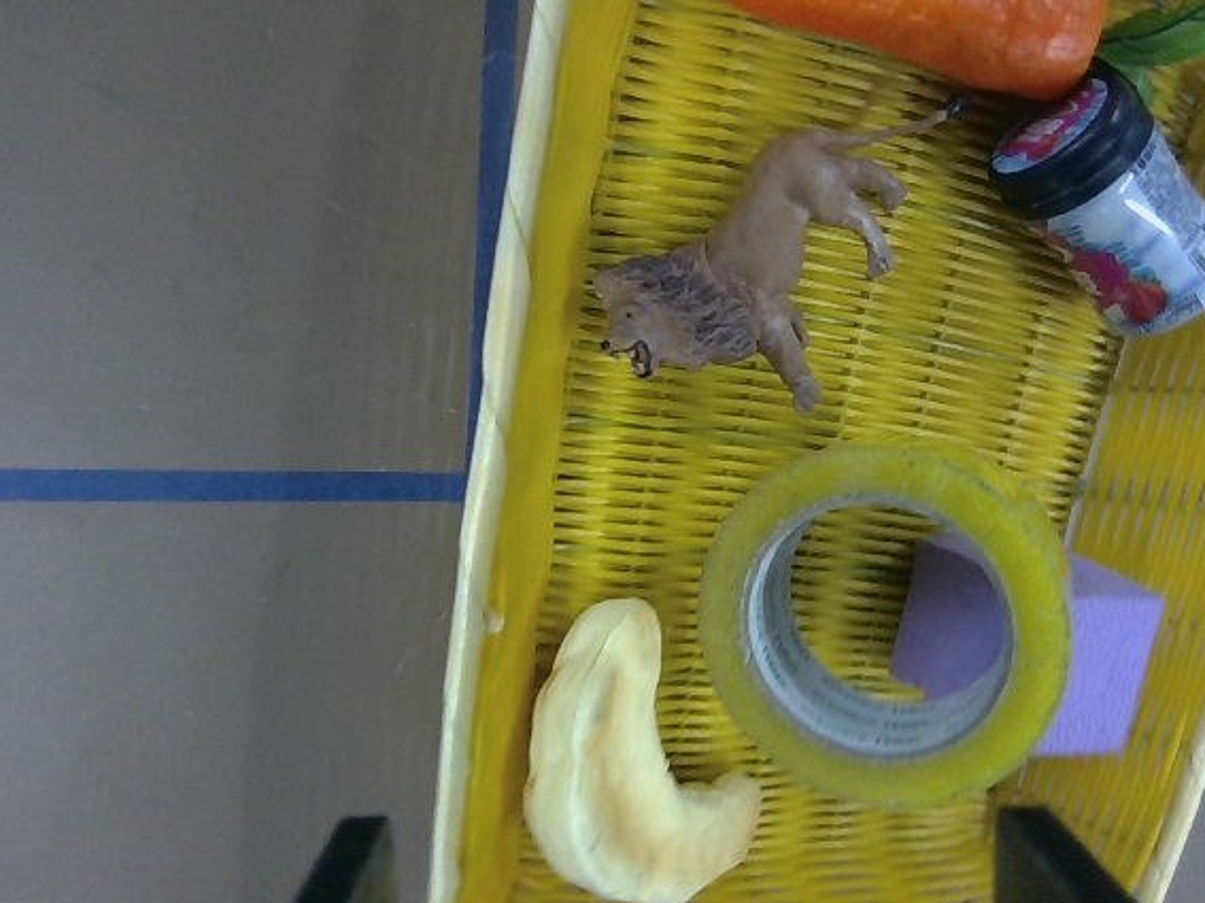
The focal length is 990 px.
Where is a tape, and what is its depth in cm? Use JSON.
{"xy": [857, 746], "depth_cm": 28.7}
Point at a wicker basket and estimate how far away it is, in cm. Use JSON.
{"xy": [1150, 443], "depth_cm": 34.4}
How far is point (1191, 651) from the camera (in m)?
0.33
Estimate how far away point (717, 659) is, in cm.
29.1
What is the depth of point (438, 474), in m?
0.30
